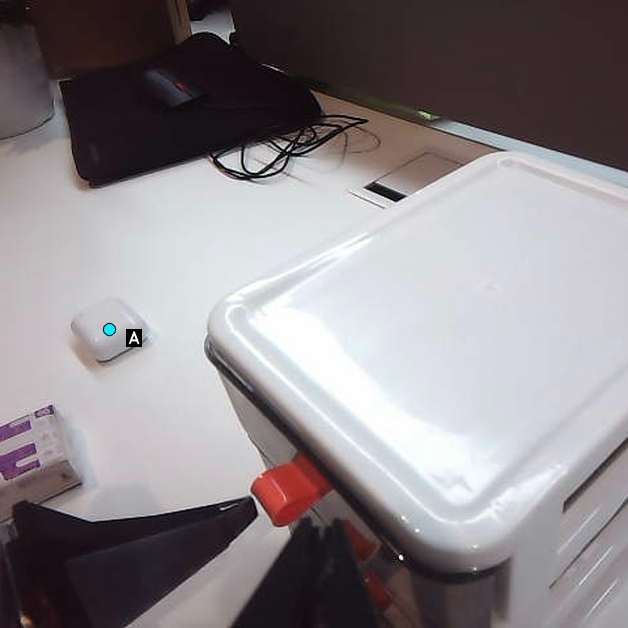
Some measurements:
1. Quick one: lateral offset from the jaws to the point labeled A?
left 7.7 inches
